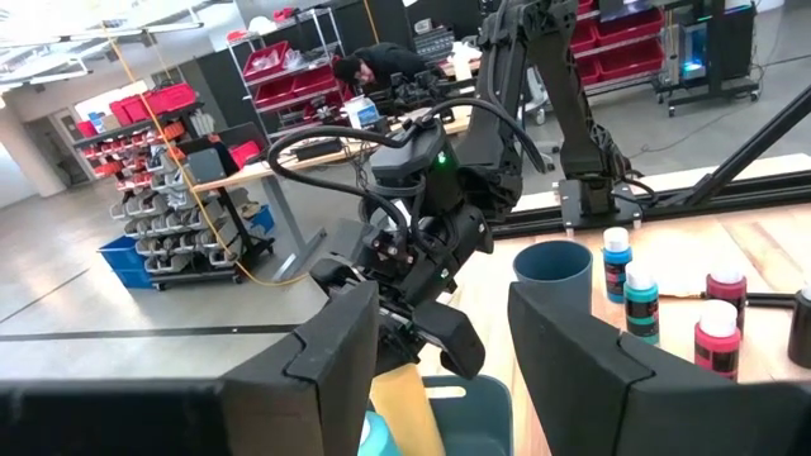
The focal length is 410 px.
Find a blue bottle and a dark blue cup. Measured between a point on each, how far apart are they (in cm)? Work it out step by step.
Blue bottle: pixel (615, 264), depth ~ 51.3 cm
Dark blue cup: pixel (553, 264), depth ~ 48.5 cm
Gap across the image ~ 8.9 cm
Depth gap = 51.3 - 48.5 = 2.8 cm
Distance = sqrt(gap across the image**2 + depth gap**2) = sqrt(8.9**2 + 2.8**2) = 9.3 cm
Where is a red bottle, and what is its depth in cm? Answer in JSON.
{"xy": [714, 356], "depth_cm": 36.4}
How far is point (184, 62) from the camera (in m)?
4.883
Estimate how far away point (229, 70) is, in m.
4.924
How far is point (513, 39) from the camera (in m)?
0.433
